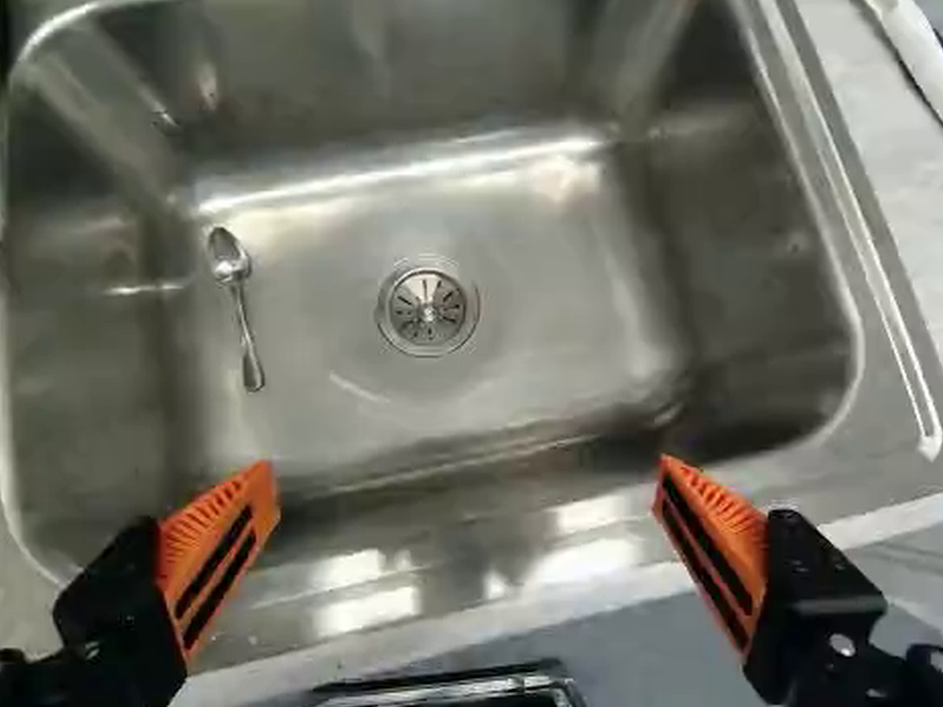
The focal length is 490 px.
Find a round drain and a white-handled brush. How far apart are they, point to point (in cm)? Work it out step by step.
Round drain: pixel (425, 307), depth ≈ 53.4 cm
White-handled brush: pixel (903, 33), depth ≈ 34.9 cm
Offset in the image plane ≈ 40.8 cm
Depth offset = 53.4 − 34.9 = 18.5 cm
Straight-line distance = √(offset in the image plane² + depth offset²) = √(40.8² + 18.5²) = 44.8 cm
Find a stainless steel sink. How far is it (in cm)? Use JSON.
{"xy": [566, 279], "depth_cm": 54.0}
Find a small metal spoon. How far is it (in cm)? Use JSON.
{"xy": [238, 303], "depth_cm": 51.7}
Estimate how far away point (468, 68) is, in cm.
46.5
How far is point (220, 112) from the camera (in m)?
0.453
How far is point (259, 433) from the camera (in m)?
0.495
